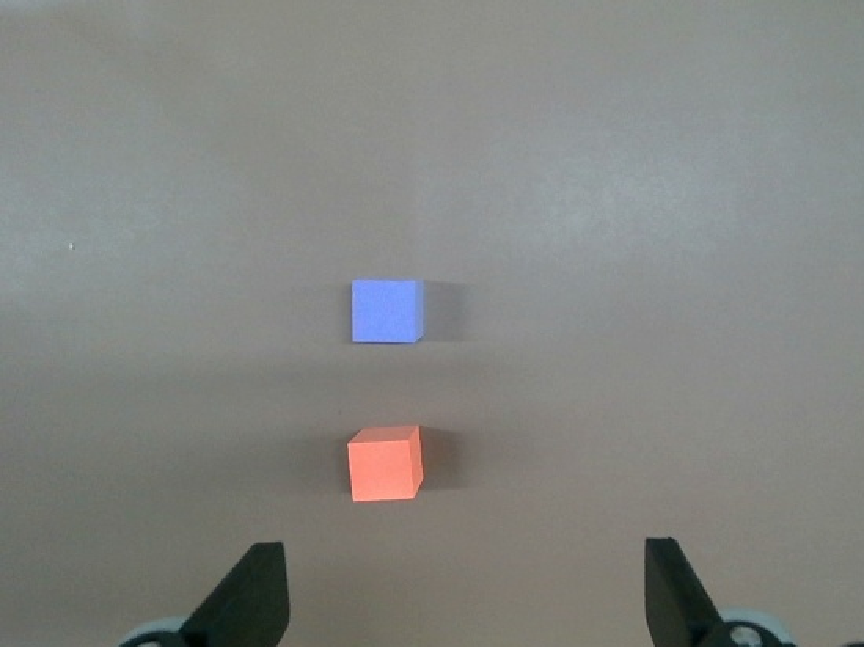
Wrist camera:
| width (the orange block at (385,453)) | 72 millimetres |
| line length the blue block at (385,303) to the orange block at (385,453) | 147 millimetres |
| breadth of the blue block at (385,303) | 68 millimetres |
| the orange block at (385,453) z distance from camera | 600 millimetres |
